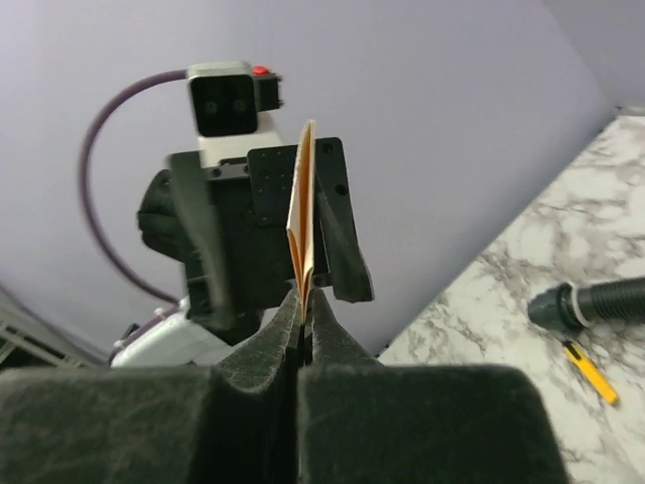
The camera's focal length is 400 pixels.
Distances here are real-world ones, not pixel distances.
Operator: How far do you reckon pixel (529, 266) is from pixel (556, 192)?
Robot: Approximately 17.0 centimeters
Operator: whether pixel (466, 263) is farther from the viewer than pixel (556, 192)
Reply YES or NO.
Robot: YES
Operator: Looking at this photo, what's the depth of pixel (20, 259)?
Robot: Approximately 70.6 centimeters
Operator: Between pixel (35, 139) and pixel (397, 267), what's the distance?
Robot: Approximately 69.2 centimeters
